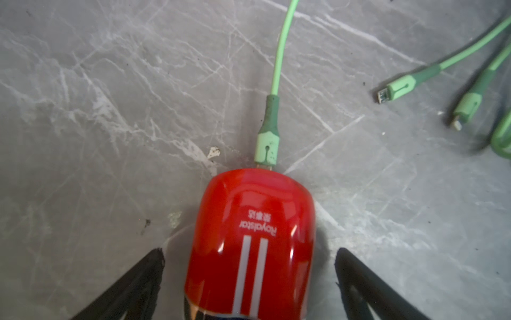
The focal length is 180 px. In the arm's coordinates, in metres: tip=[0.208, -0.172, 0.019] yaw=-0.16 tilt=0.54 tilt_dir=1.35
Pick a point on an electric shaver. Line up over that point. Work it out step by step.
Electric shaver: at (254, 221)
Where the gripper would land: (250, 258)
Offset right in the picture ≈ 0.001 m
Offset up in the picture ≈ 0.024 m
Picture right, in the arm's axes = (cos(yaw), sin(yaw)) = (cos(-0.16), sin(-0.16)) = (0.987, -0.159)
Picture up, in the arm's axes = (-sin(yaw), cos(yaw)) = (0.159, 0.987)
Move = offset right * picture right + offset up * picture up = 0.001 * (0.987, -0.159) + 0.024 * (0.159, 0.987) = (0.005, 0.024) m
Target = tip + move = (0.208, -0.172) + (0.005, 0.024) = (0.213, -0.148) m
Distance to move = sqrt(0.005^2 + 0.024^2) = 0.025 m
Lined up to begin with (within 0.02 m)? 0.025 >= 0.02, so no
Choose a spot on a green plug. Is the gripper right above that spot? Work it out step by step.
Green plug: at (266, 146)
Where the gripper would land: (250, 258)
Offset right in the picture ≈ 0.009 m
Offset up in the picture ≈ 0.056 m
Picture right, in the arm's axes = (cos(yaw), sin(yaw)) = (cos(-0.16), sin(-0.16)) = (0.987, -0.159)
Picture up, in the arm's axes = (-sin(yaw), cos(yaw)) = (0.159, 0.987)
Move = offset right * picture right + offset up * picture up = 0.009 * (0.987, -0.159) + 0.056 * (0.159, 0.987) = (0.018, 0.054) m
Target = tip + move = (0.208, -0.172) + (0.018, 0.054) = (0.226, -0.118) m
Distance to move = sqrt(0.018^2 + 0.054^2) = 0.057 m
Lined up (within 0.02 m)? 0.057 >= 0.02, so no
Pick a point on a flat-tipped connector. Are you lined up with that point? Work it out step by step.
Flat-tipped connector: at (395, 88)
Where the gripper would land: (250, 258)
Offset right in the picture ≈ 0.082 m
Offset up in the picture ≈ 0.085 m
Picture right, in the arm's axes = (cos(yaw), sin(yaw)) = (cos(-0.16), sin(-0.16)) = (0.987, -0.159)
Picture up, in the arm's axes = (-sin(yaw), cos(yaw)) = (0.159, 0.987)
Move = offset right * picture right + offset up * picture up = 0.082 * (0.987, -0.159) + 0.085 * (0.159, 0.987) = (0.094, 0.071) m
Target = tip + move = (0.208, -0.172) + (0.094, 0.071) = (0.302, -0.101) m
Distance to move = sqrt(0.094^2 + 0.071^2) = 0.118 m
Lined up (within 0.02 m)? 0.118 >= 0.02, so no
